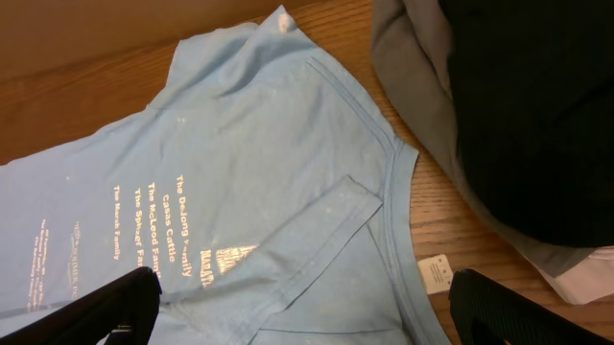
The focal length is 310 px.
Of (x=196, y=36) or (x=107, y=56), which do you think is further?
(x=107, y=56)

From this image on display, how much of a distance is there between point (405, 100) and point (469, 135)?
9.3cm

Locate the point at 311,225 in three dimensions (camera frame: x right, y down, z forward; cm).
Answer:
(0.7, 5.0, 28.9)

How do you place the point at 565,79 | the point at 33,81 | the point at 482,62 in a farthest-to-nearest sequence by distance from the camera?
the point at 33,81, the point at 482,62, the point at 565,79

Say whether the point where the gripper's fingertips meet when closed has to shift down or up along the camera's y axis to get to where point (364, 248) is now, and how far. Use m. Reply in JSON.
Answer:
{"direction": "down", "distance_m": 0.032}

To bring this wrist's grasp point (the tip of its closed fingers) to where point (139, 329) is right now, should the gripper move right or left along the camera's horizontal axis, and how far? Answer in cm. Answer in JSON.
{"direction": "left", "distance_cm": 4.5}

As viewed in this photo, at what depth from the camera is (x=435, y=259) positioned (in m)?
0.250

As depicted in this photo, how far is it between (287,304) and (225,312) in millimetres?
62

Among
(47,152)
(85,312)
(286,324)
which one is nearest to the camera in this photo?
(85,312)

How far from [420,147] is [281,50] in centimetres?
17.9

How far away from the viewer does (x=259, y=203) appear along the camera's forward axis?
0.312 m

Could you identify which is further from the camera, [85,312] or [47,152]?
[47,152]

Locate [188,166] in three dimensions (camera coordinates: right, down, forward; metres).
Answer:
(-0.131, -0.006, 0.353)

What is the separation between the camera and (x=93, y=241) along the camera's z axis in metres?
0.365

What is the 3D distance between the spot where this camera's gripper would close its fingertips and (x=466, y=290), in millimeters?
46

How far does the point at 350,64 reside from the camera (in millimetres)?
323

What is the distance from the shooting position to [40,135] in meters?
0.452

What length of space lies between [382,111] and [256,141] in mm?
132

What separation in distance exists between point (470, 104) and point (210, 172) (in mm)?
262

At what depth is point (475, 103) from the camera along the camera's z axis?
0.164 meters

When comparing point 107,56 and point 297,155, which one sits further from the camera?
point 107,56

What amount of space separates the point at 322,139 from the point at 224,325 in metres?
0.199

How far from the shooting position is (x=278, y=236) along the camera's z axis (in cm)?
29.6

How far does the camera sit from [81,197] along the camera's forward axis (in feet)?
1.285

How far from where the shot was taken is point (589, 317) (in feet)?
0.695

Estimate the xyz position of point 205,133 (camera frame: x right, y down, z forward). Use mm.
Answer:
(-113, -43, 356)

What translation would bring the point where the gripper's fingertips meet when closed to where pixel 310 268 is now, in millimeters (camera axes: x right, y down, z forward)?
(6, 52, 183)
